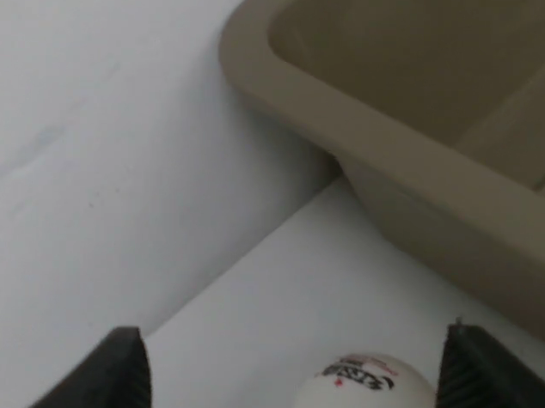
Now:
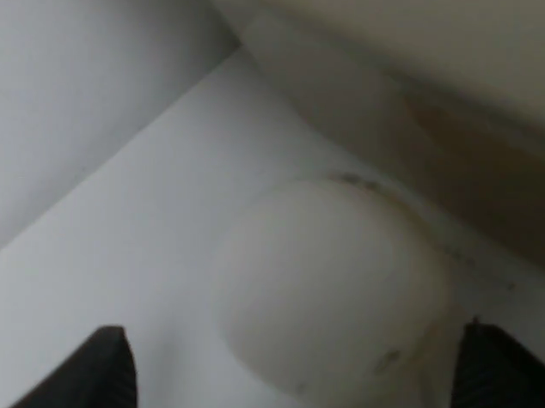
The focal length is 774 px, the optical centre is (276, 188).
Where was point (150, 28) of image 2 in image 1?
[276, 173]
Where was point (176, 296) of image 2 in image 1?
[296, 358]
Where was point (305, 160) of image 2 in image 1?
[381, 268]
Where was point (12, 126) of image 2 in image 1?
[188, 238]
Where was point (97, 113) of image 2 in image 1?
[237, 230]
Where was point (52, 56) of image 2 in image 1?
[217, 193]
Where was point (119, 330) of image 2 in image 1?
on the gripper
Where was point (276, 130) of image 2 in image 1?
[360, 246]
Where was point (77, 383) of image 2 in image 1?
on the gripper
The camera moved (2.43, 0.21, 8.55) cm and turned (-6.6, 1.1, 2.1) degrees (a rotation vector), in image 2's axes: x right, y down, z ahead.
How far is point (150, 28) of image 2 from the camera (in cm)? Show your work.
Match in image 1: (276, 173)
Lens distortion: small
With the camera's turn undone = (276, 173) rotated by (6.6, -1.1, -2.1) degrees = (259, 84)
Parallax in x = 259 - 150 = 109 px
Pixels from centre = 259 - 276 = -17 px
Depth = (focal length * move right - pixels from centre * move ahead) / parallax = (774 * 2.43 - (-17) * 8.55) / 109 = (1880.82 - (-145.35)) / 109 = 2026.17 / 109 = 18.6 cm
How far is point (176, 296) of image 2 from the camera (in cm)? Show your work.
Match in image 1: (296, 358)
Lens distortion: small
With the camera's turn undone = (296, 358) rotated by (6.6, -1.1, -2.1) degrees = (285, 266)
Parallax in x = 285 - 176 = 109 px
Pixels from centre = 285 - 276 = 9 px
Depth = (focal length * move right - pixels from centre * move ahead) / parallax = (774 * 2.43 - 9 * 8.55) / 109 = (1880.82 - 76.95) / 109 = 1803.87 / 109 = 16.5 cm
